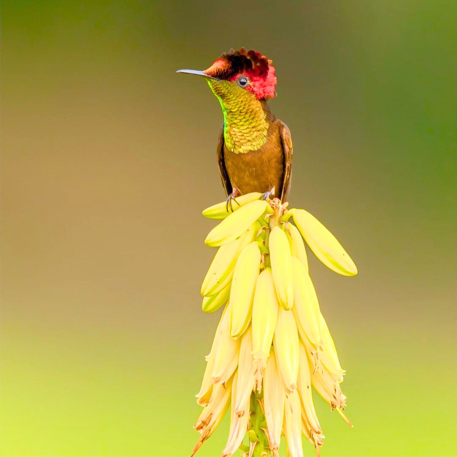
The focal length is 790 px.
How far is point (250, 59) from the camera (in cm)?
30.0
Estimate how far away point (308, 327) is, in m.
0.232
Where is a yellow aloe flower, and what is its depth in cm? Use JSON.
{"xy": [269, 329], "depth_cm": 23.0}
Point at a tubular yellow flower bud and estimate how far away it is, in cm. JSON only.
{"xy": [264, 317], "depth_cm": 23.1}
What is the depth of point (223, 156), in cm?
33.9
